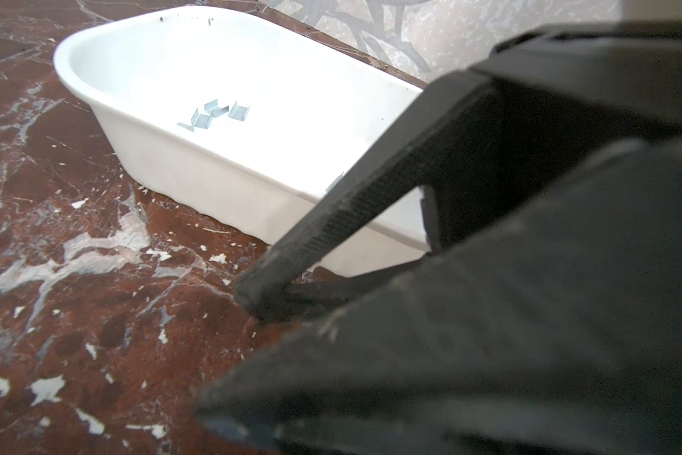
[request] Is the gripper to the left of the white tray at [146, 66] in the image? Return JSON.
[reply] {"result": false}
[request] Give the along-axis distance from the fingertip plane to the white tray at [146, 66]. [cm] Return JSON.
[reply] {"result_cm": 14.2}
